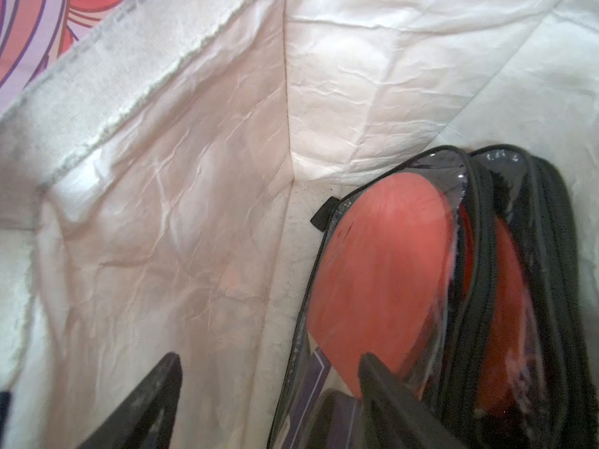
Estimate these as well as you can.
- Estimate how far from the lens the surface at column 17, row 143 is. Answer in a sentence.
- The camera's distance to the surface at column 17, row 143 comes out to 71 millimeters.
- closer to camera: the surface at column 466, row 35 or the surface at column 66, row 127? Answer in a sentence.
- Of the surface at column 466, row 35 and the surface at column 66, row 127, the one in front from the camera's view is the surface at column 66, row 127.
- Check whether the distance from the camera to the surface at column 87, row 129 is below 30 millimeters.
- no
- The surface at column 468, row 97 or the surface at column 371, row 36, farther from camera? Answer in a sentence.
- Between the surface at column 371, row 36 and the surface at column 468, row 97, the one that lies farther from the camera is the surface at column 468, row 97.
- what's the real distance the surface at column 466, row 35 to the surface at column 17, row 143
Answer in a sentence.
- Taking depth into account, the surface at column 466, row 35 and the surface at column 17, row 143 are 191 millimeters apart.
- Distance between the surface at column 87, row 129 and the surface at column 468, row 97 please
Answer in a sentence.
- The segment joining the surface at column 87, row 129 and the surface at column 468, row 97 has a length of 202 millimeters.
